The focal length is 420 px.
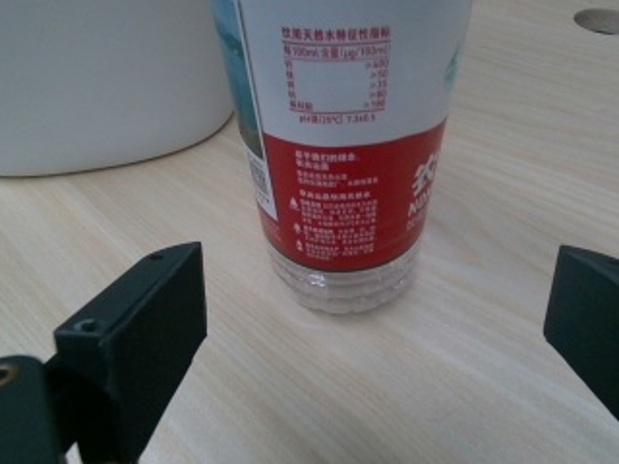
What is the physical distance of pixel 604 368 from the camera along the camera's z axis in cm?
7.4

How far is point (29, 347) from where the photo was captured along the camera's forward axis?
0.582 feet

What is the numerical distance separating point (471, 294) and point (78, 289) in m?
0.173

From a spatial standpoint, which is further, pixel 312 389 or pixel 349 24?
pixel 312 389

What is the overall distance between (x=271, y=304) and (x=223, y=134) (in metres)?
0.128

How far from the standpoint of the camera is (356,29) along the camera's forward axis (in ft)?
0.279

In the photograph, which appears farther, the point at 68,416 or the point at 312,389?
the point at 312,389

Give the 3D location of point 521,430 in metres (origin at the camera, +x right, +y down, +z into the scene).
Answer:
(0.072, 0.068, 0.138)

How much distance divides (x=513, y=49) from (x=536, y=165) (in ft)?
0.431

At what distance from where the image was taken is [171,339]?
0.076 meters

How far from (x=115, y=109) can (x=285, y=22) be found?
0.542 ft

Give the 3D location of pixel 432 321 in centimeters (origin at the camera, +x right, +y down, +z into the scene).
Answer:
(5.0, 3.6, 16.7)

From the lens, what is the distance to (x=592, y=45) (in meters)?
0.296

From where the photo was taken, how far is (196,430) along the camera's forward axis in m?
0.150

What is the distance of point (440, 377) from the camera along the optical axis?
15.3 cm

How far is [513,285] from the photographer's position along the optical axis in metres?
0.174

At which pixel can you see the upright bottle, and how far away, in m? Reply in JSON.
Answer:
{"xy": [347, 145], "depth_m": 0.105}

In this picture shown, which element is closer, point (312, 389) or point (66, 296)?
point (312, 389)
